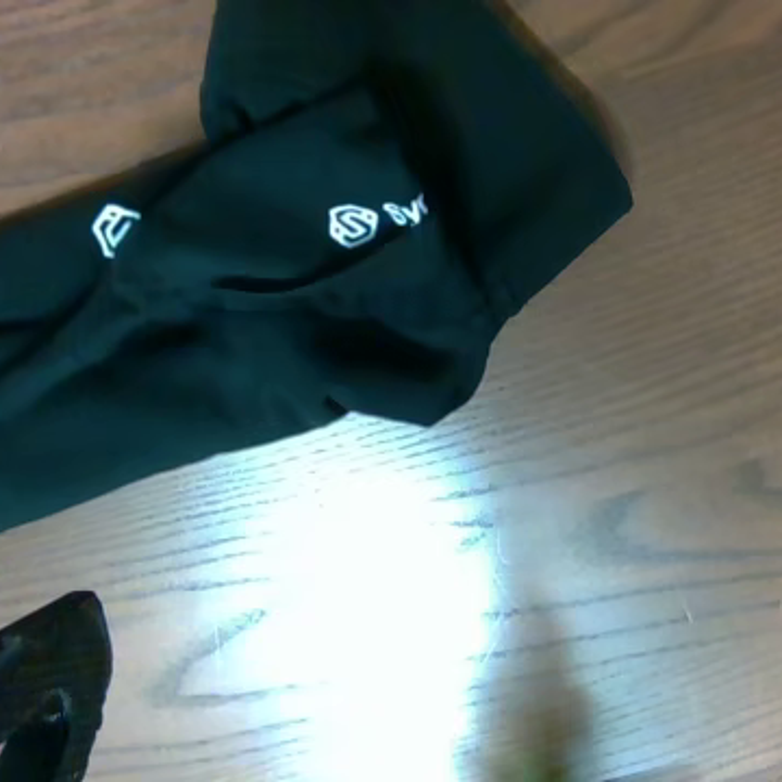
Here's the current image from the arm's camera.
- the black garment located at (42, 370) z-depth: 11.2 inches.
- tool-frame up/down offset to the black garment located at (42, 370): Down: 1.6 inches.
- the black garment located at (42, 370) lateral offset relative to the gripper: Left: 6.5 inches.
